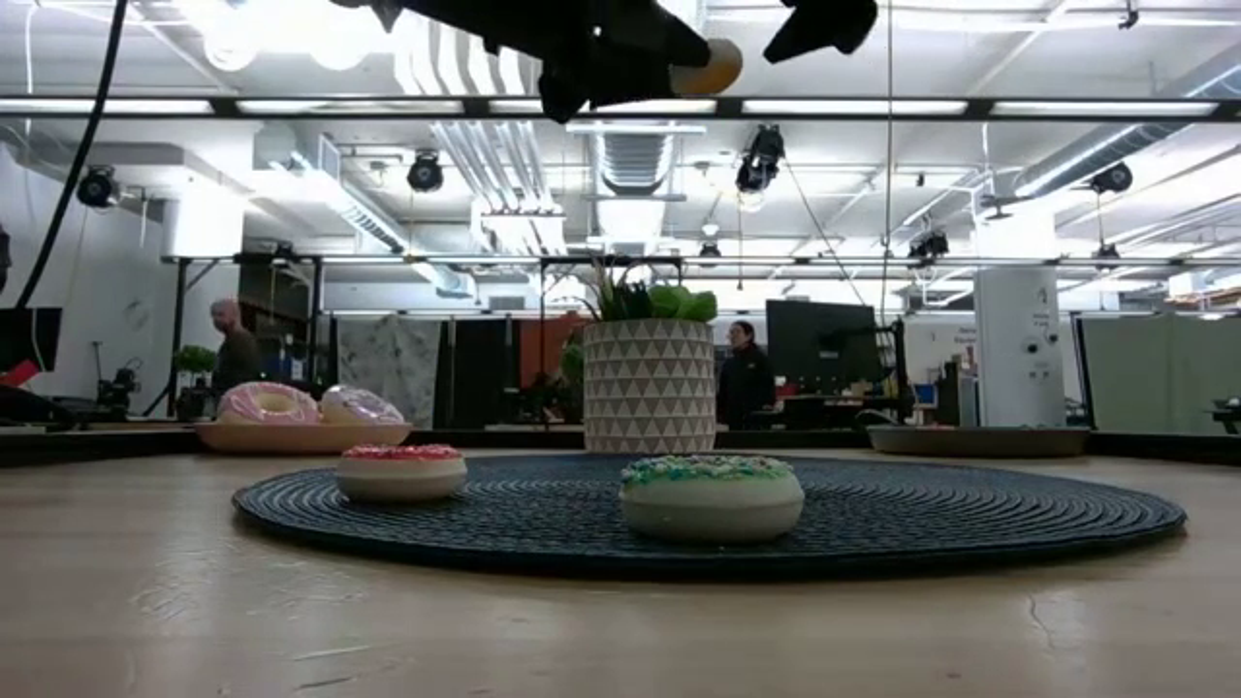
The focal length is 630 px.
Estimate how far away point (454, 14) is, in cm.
40.6
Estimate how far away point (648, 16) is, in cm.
39.4
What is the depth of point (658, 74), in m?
0.447
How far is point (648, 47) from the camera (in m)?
0.392
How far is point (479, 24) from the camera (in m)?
0.407
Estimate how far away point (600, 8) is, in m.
0.373
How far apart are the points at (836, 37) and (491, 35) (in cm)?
25.1
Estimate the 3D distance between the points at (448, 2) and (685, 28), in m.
0.150
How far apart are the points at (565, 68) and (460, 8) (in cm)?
9.5
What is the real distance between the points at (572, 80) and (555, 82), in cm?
2.1
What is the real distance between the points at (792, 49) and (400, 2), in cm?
27.3
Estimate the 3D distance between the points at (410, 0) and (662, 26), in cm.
16.3
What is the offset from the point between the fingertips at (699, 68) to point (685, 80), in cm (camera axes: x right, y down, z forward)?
-0.7, 0.0, 1.7
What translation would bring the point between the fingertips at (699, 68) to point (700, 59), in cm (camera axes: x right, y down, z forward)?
-0.2, 0.4, -2.4
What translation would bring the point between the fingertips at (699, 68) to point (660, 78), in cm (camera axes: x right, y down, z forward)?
-2.5, -0.1, 1.7
